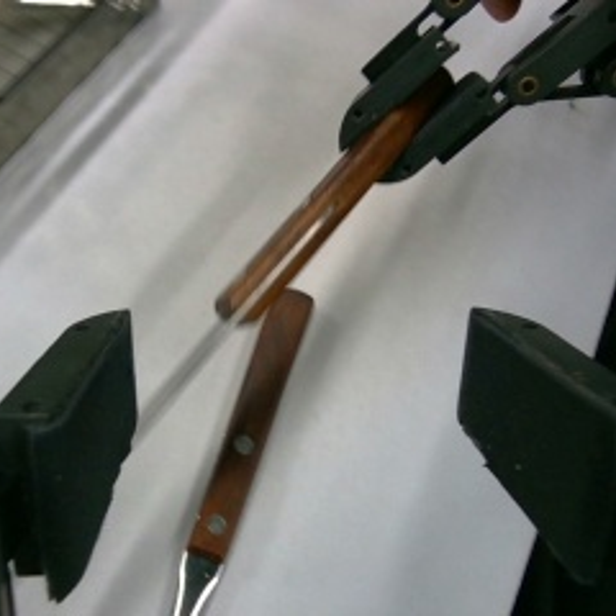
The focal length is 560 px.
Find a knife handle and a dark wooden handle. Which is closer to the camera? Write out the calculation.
Knife handle: at (288, 314), depth ~ 20.8 cm
Dark wooden handle: at (360, 168), depth ~ 15.1 cm
Depths: 15.1 < 20.8
Answer: dark wooden handle
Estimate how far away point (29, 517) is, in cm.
6.7
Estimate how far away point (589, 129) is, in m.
0.274
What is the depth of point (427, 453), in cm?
20.4
